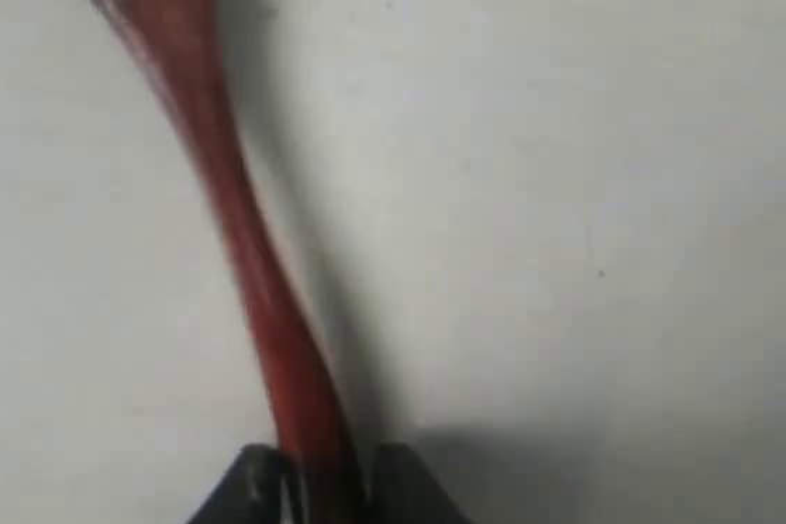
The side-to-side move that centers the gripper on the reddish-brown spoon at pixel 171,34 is 2.3 cm to the left.
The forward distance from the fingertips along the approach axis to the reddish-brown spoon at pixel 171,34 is 0.7 cm.
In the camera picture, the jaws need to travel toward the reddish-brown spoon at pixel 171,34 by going up.
